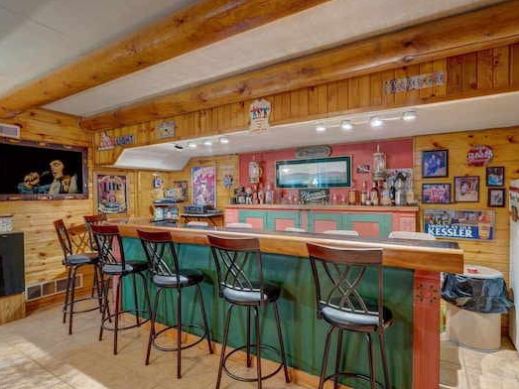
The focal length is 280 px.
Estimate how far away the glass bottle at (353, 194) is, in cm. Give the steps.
Edges: (353, 183), (353, 205)
Real span ≈ 30.0 cm
Span in the image = 205 − 183 = 22 px
Depth = focal length × real span / span in the image = 280 × 30.0 / 22 = 381.8 cm
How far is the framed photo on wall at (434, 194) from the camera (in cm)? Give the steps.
Edges: (421, 193), (451, 193)
Real span ≈ 36.0 cm
Span in the image = 451 − 421 = 30 px
Depth = focal length × real span / span in the image = 280 × 36.0 / 30 = 336.0 cm
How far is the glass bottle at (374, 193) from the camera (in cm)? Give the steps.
Edges: (373, 180), (374, 205)
Real span ≈ 32.8 cm
Span in the image = √((374 − 373)² + (205 − 180)²) = 25 px
Depth = focal length × real span / span in the image = 280 × 32.8 / 25 = 367.4 cm
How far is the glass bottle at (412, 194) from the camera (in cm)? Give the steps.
Edges: (411, 182), (414, 205)
Real span ≈ 28.1 cm
Span in the image = √((414 − 411)² + (205 − 182)²) = 23 px
Depth = focal length × real span / span in the image = 280 × 28.1 / 23 = 342.1 cm
